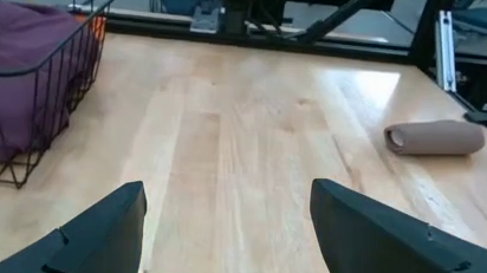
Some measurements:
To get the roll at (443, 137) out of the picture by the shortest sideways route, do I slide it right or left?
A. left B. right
B

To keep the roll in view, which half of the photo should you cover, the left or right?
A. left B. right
A

